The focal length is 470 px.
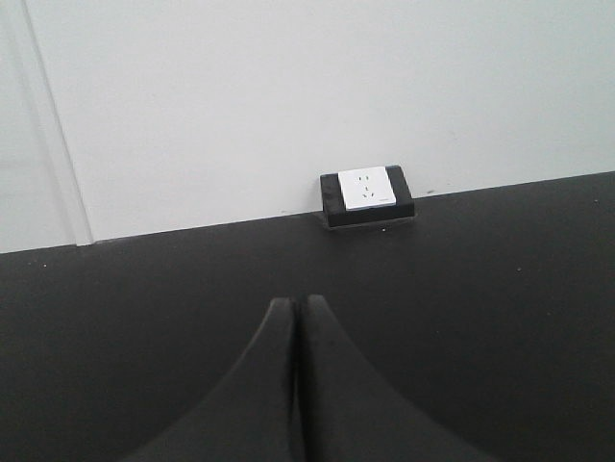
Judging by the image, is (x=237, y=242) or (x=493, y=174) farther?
(x=493, y=174)

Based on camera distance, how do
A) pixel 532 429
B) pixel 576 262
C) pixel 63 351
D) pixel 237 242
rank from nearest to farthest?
1. pixel 532 429
2. pixel 63 351
3. pixel 576 262
4. pixel 237 242

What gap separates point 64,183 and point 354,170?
0.50m

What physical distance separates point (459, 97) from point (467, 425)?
1.966ft

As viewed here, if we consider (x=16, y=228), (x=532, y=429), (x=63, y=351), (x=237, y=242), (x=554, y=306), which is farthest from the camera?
(x=16, y=228)

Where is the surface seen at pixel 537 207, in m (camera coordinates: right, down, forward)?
(0.389, -0.003, 0.770)

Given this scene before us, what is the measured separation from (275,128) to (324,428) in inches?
30.17

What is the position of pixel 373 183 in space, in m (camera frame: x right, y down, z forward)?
(0.133, -0.044, 0.818)

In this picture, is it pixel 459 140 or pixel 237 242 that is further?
pixel 459 140

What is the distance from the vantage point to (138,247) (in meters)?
0.81

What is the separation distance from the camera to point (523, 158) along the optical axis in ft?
2.87

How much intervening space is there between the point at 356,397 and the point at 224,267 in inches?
24.85

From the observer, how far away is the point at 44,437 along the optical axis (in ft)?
1.37

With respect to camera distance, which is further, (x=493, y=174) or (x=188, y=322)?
(x=493, y=174)

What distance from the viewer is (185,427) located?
0.08 metres

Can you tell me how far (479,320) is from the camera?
1.641 feet

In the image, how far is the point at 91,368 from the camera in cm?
50.6

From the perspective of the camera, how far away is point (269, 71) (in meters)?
0.79

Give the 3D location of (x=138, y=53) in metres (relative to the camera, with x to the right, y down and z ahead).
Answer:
(-0.252, -0.250, 0.767)

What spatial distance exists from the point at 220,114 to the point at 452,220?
421 mm

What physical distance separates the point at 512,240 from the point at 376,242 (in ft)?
0.62

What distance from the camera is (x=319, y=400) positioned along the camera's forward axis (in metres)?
0.08

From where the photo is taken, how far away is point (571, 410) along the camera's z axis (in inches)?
14.74
